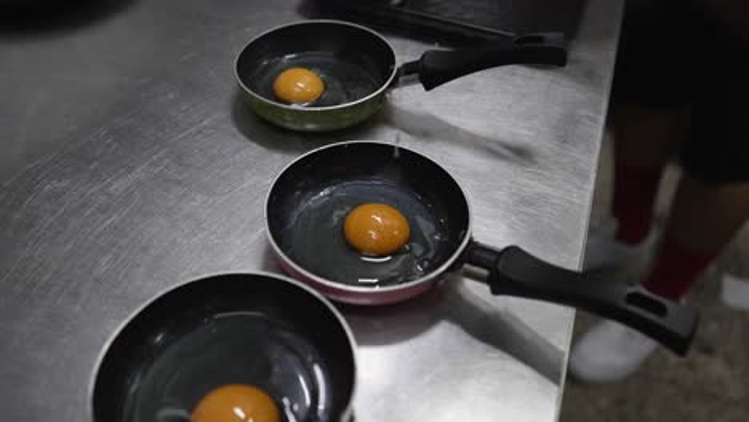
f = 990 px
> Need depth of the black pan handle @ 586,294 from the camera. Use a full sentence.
Relative to the camera, the black pan handle @ 586,294 sits at a depth of 550 millimeters.
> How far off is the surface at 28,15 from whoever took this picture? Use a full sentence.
In this image, the depth of the surface at 28,15 is roughly 786 millimeters.
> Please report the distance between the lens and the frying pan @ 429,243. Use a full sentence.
The distance between the lens and the frying pan @ 429,243 is 616 millimeters.
